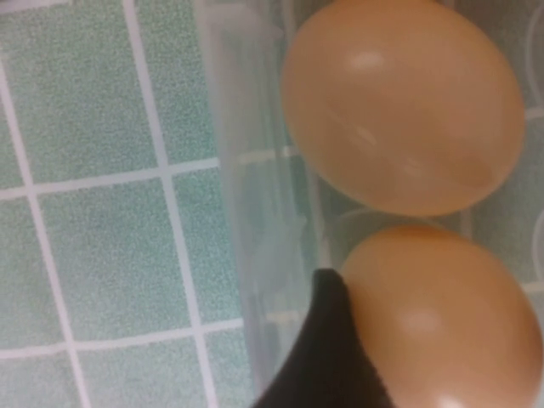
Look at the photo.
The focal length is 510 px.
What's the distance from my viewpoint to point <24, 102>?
13.9cm, roughly.
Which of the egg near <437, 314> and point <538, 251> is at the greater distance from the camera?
Point <538, 251> is further away.
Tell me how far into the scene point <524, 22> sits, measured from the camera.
Around 12.8cm.
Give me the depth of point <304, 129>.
Estimated at 11.3cm.
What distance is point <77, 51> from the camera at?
13.5cm or so.
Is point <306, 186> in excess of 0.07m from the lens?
Yes.
